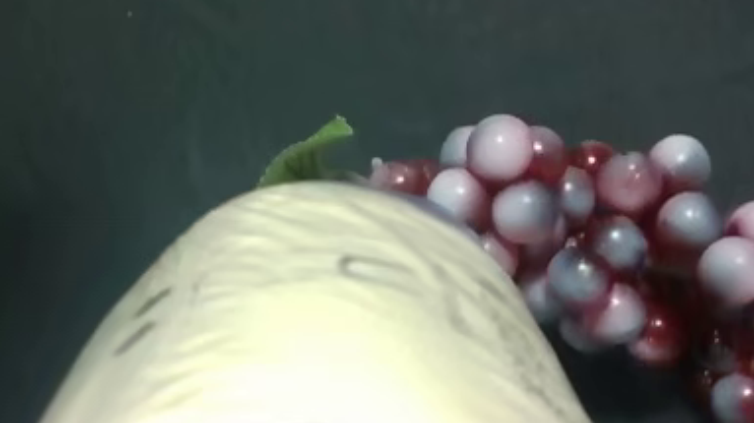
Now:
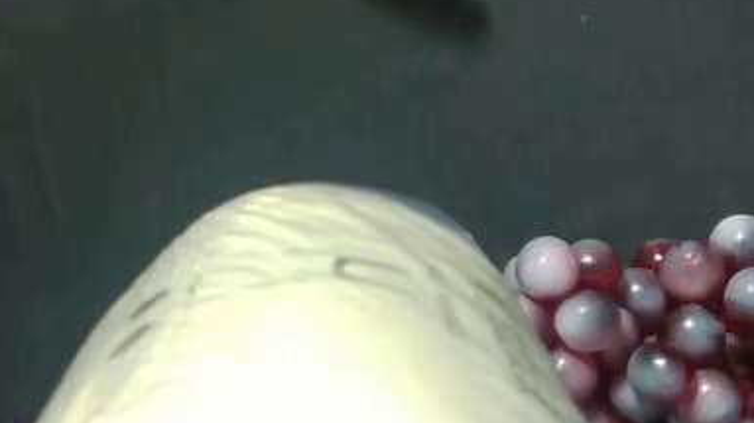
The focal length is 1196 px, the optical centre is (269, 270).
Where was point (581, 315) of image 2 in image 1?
[524, 205]
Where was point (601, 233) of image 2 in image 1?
[530, 120]
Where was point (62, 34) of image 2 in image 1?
out of view
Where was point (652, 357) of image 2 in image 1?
[577, 261]
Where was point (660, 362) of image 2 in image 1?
[584, 268]
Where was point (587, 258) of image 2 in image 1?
[538, 146]
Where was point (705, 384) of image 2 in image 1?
[617, 298]
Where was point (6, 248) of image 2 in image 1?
out of view
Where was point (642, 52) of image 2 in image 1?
out of view
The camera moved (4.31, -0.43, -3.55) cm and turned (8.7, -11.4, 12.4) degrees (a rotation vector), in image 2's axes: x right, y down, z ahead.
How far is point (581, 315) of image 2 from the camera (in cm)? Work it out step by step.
In image 1: (524, 205)
Lens distortion: small
With the camera's turn undone = (524, 205) rotated by (-8.7, 11.4, -12.4) degrees = (784, 304)
Shift in x = 784 - 581 = 203 px
Pixels from centre = 784 - 269 = 515 px
Depth = (focal length · move right - pixels from centre · move ahead) / shift = (1196 · 4.31 - 515 · (-3.55)) / 203 = (5154.76 - (-1828.25)) / 203 = 6983.01 / 203 = 34.4 cm
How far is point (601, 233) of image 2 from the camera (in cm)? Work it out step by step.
In image 1: (530, 120)
Lens distortion: small
With the camera's turn undone = (530, 120) rotated by (-8.7, 11.4, -12.4) degrees = (767, 216)
Shift in x = 767 - 601 = 166 px
Pixels from centre = 767 - 269 = 498 px
Depth = (focal length · move right - pixels from centre · move ahead) / shift = (1196 · 4.31 - 498 · (-3.55)) / 166 = (5154.76 - (-1767.9)) / 166 = 6922.66 / 166 = 41.7 cm
